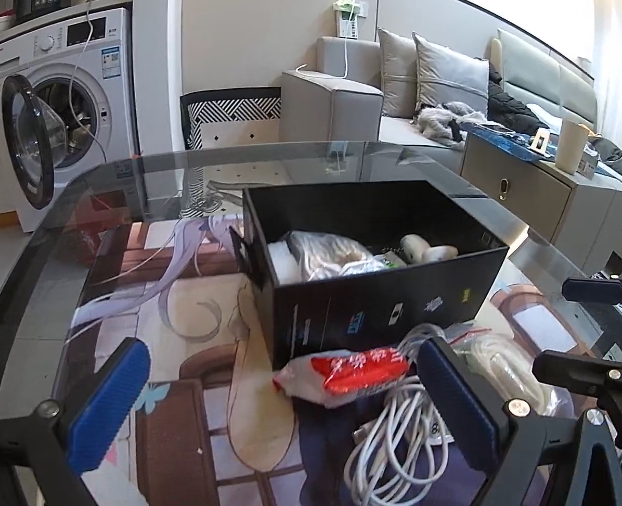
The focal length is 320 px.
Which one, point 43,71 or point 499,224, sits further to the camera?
point 43,71

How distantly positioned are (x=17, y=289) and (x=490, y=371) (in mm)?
418

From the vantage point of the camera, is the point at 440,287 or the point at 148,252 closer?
the point at 440,287

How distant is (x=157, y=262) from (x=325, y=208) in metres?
0.16

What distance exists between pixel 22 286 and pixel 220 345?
231 mm

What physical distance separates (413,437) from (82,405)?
15.8 centimetres

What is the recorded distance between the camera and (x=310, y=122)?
1141 mm

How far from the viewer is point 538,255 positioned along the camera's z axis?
351mm

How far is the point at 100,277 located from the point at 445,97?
1516 millimetres

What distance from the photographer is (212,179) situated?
18.04 inches

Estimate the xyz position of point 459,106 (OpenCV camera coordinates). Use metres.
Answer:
(0.704, -0.667, 1.254)

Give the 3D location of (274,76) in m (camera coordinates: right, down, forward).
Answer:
(-0.178, -0.930, 1.493)

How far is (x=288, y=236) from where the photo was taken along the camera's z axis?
0.27 metres

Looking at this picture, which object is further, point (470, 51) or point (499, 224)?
point (470, 51)

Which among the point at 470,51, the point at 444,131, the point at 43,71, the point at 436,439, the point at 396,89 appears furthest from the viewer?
the point at 470,51

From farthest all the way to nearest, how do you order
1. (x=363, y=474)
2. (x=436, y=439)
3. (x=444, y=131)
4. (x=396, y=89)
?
(x=396, y=89) > (x=444, y=131) > (x=436, y=439) > (x=363, y=474)

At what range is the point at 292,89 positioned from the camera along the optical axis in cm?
131.1

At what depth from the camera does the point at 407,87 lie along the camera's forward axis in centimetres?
138.2

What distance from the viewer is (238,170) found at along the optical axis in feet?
1.66

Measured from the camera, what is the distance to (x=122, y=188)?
412 mm

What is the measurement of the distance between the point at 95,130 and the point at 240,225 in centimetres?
97.8

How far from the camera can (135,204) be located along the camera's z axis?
370mm

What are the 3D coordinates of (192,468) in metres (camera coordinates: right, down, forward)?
(-0.062, 0.119, 0.137)
